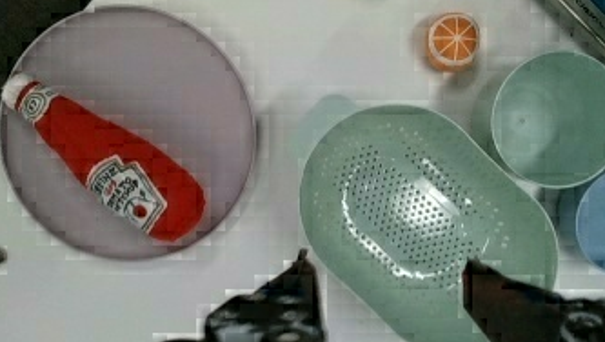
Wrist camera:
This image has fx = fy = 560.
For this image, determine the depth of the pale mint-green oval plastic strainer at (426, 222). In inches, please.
~20.9 inches.
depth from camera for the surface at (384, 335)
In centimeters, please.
~57.6 centimeters.
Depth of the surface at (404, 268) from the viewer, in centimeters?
~53.1 centimeters.
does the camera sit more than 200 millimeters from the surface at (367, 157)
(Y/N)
Y.
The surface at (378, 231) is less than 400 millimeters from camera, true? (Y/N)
N.
